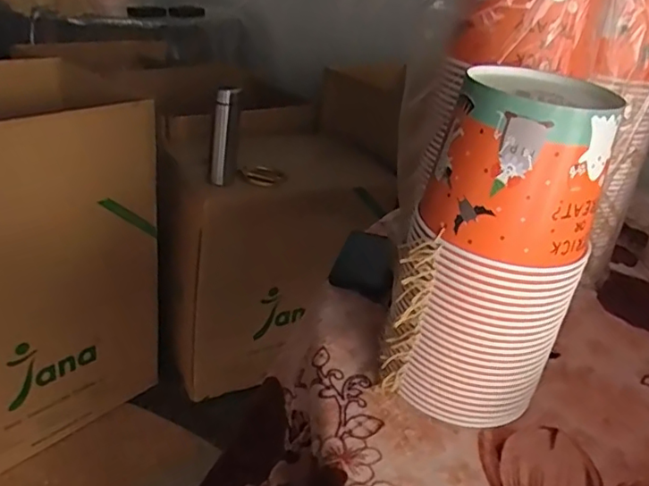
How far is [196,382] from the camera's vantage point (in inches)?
61.56

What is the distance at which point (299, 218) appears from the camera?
1449mm

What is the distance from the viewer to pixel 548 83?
1.578 ft

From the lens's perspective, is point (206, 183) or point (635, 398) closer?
point (635, 398)

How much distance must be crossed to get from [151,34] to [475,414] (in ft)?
7.20

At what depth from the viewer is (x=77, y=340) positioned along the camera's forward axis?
1.30m

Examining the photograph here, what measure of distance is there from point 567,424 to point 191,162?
1013mm

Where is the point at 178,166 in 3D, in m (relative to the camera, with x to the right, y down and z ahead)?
(-0.340, -0.178, 1.327)

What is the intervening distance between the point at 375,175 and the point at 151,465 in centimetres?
93.0

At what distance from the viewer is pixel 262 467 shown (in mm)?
682

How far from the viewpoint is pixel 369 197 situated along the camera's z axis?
152.0cm

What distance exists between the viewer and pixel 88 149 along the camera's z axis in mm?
1074

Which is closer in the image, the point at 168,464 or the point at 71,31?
the point at 168,464

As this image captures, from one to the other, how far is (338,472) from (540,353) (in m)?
0.23

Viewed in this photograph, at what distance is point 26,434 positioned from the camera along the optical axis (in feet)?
4.16

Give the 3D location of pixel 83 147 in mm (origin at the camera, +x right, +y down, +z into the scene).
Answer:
(-448, -177, 1060)

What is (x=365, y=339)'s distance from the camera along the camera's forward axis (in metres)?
0.66

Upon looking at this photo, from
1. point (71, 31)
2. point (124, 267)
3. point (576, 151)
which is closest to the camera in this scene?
point (576, 151)

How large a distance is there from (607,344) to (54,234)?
99.1 cm

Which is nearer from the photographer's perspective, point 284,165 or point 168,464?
point 168,464

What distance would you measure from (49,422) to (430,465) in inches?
42.92

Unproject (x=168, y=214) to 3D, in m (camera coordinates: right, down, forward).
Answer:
(-0.376, -0.068, 1.373)

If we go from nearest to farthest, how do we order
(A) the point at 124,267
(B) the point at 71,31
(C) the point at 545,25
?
(C) the point at 545,25, (A) the point at 124,267, (B) the point at 71,31
